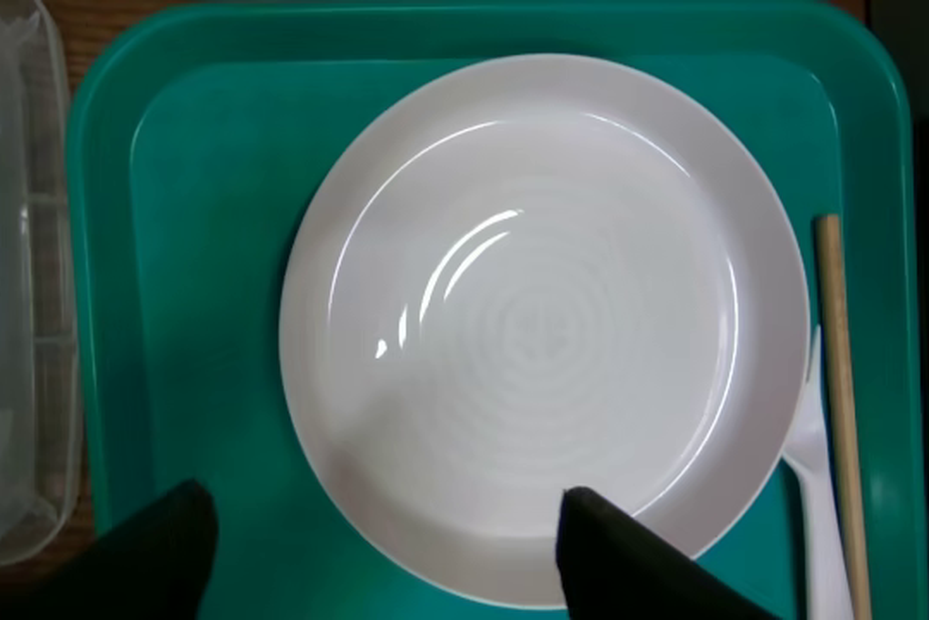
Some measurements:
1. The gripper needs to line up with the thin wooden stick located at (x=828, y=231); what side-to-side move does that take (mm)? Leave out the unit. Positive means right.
173
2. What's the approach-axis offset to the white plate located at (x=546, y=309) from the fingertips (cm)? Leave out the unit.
11.3
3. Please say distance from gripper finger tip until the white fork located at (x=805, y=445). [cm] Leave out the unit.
20.2
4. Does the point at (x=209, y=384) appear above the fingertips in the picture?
yes
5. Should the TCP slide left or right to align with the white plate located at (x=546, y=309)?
right
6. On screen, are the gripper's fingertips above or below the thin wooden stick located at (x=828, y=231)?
below
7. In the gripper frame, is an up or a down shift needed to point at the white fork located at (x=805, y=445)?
down
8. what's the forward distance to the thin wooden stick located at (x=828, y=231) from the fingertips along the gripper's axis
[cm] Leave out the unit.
13.8
